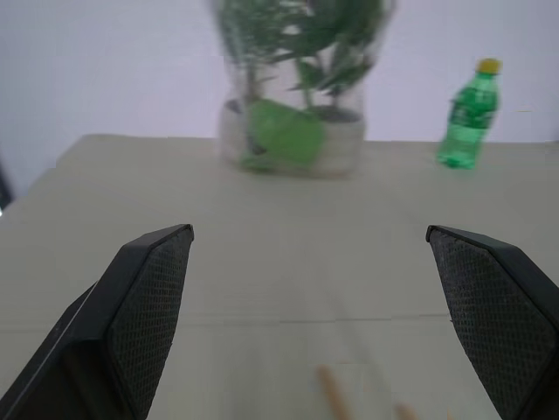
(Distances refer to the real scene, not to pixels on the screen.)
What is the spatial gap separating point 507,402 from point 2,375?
0.284 metres

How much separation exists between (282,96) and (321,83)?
0.054 m

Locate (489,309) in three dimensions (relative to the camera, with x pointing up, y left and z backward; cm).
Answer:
(-2.1, -4.6, -7.4)

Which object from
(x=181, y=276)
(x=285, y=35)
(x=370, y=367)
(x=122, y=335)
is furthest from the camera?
(x=285, y=35)

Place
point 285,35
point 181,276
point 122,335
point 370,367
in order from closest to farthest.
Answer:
point 122,335 → point 181,276 → point 370,367 → point 285,35

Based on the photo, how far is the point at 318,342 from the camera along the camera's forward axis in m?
0.254

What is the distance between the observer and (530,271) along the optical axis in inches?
2.77

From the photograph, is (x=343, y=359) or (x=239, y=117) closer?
(x=343, y=359)

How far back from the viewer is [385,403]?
0.212 m

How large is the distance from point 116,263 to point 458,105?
60.2 centimetres

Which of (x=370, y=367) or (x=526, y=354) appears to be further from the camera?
(x=370, y=367)

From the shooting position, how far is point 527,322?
6.4 cm

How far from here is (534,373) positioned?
61 mm

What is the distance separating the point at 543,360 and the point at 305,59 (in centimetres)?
42.2

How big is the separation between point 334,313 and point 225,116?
0.304 meters

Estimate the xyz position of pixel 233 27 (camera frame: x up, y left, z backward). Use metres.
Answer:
(0.214, 0.054, -0.397)

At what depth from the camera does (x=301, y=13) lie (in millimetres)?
390

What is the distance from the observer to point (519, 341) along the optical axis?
0.214 feet

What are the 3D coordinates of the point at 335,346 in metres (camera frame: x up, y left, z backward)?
(-0.099, -0.041, -0.252)

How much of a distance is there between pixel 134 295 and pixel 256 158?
0.433m

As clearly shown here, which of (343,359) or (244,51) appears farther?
(244,51)

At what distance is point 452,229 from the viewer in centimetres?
9.6

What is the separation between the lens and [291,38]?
15.97 inches
